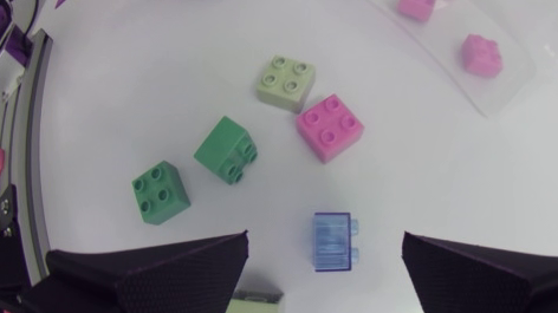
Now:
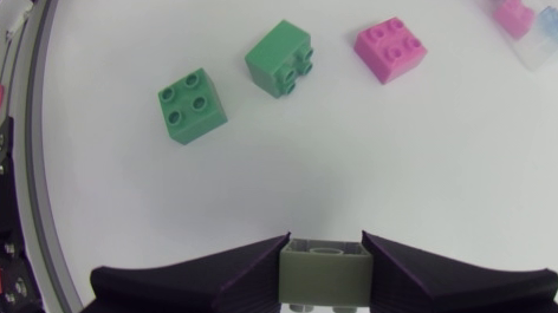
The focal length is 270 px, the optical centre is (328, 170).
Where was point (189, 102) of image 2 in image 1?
[155, 193]
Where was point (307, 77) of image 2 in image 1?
[254, 164]
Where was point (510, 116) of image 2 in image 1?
[461, 173]
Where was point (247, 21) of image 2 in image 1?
[204, 108]
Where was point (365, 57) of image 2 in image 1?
[306, 139]
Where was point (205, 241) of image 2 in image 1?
hidden
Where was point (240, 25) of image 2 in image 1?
[198, 112]
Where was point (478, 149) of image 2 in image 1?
[423, 214]
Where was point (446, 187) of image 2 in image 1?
[389, 255]
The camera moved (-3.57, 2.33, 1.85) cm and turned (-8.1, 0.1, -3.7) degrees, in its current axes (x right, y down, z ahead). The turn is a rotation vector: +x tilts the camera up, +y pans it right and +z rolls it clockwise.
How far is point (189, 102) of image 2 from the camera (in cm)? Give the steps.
Match in image 1: (155, 193)
Lens distortion: too large to triangulate
Depth ≈ 13.0 cm
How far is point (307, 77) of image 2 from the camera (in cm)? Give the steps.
Match in image 1: (254, 164)
Lens distortion: small
Without the rotation = (254, 164) rotated by (8.1, -0.1, 3.7) degrees = (254, 121)
Disparity in x = 254 − 307 = -53 px
Pixels from centre = 254 − 328 = -74 px
Depth = (focal length × move right − pixels from centre × move ahead) / disparity = (270 × (-3.57) − (-74) × 1.85) / (-53) = (-963.9 − (-136.9)) / (-53) = -827 / (-53) = 15.6 cm
